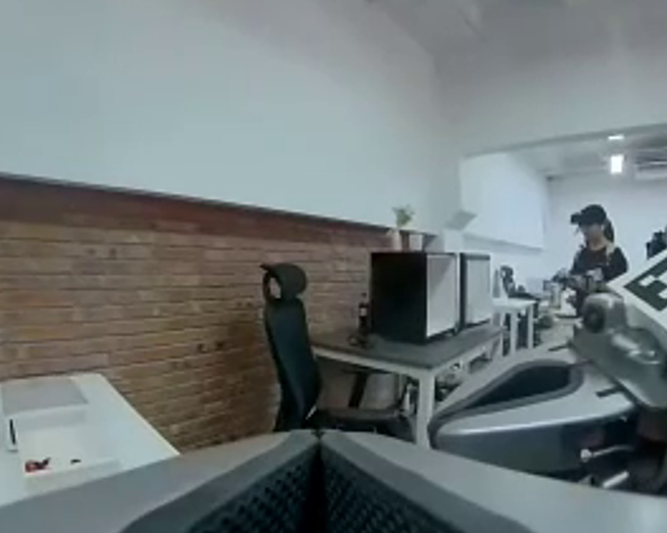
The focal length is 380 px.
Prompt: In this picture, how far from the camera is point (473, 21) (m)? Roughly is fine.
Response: 2.7 m

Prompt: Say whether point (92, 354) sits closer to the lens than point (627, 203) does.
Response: Yep

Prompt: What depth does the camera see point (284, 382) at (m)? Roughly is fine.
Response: 1.5 m

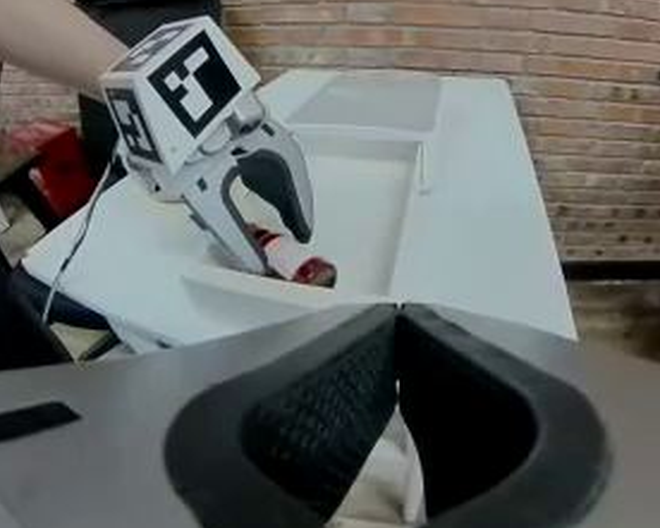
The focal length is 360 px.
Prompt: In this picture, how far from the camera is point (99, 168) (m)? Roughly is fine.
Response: 1.1 m

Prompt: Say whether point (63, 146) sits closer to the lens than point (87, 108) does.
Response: Nope

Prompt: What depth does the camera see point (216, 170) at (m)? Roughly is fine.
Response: 0.3 m

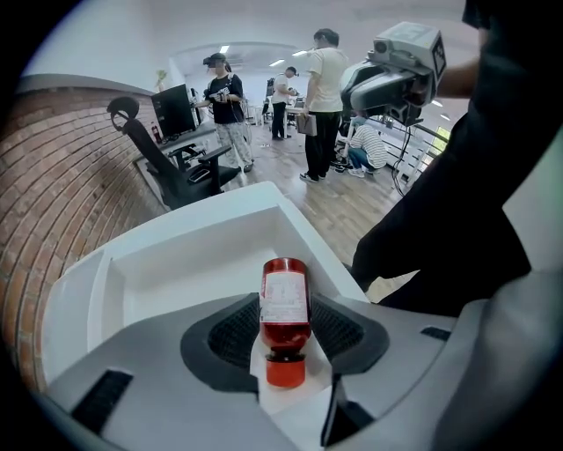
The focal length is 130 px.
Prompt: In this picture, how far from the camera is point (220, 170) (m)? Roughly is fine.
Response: 1.0 m

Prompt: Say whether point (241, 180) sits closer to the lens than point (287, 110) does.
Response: Yep

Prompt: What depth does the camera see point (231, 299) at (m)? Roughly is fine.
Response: 0.1 m

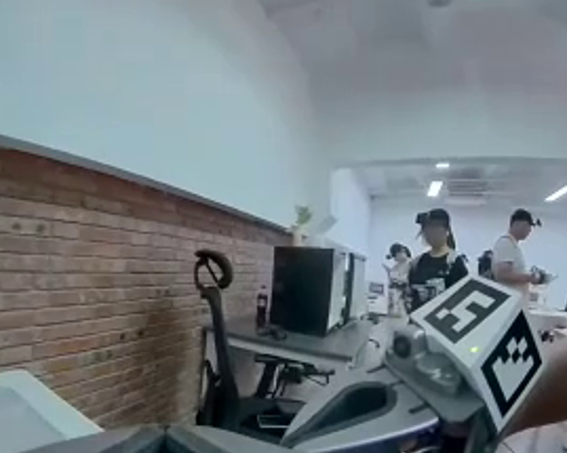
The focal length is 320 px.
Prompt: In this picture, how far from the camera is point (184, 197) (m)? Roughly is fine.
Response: 1.5 m

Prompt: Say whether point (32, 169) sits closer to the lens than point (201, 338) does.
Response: Yep

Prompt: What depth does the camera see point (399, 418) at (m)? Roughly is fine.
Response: 0.2 m

